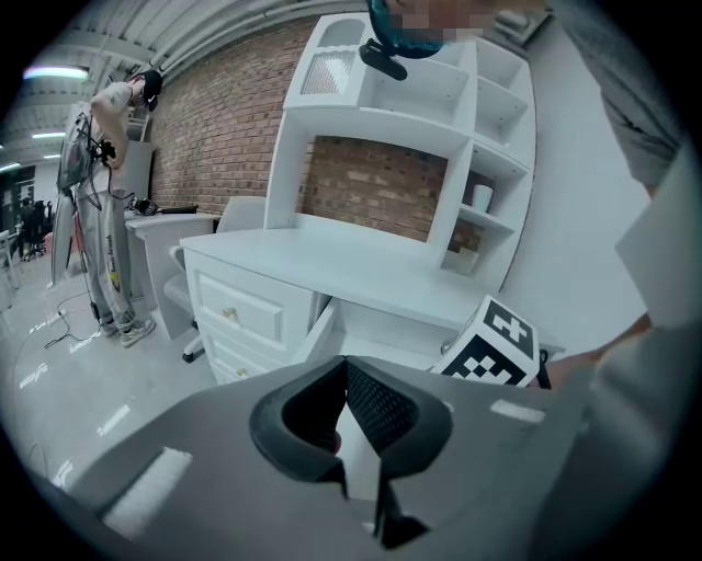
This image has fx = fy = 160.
Give the pixel coordinates of a shelved hutch. Answer 'absent' if you can't see it. [483, 164]
At which pixel can you see a white desk, and how far away, in centimetres? Answer 'absent' if you can't see it. [362, 268], 39 centimeters
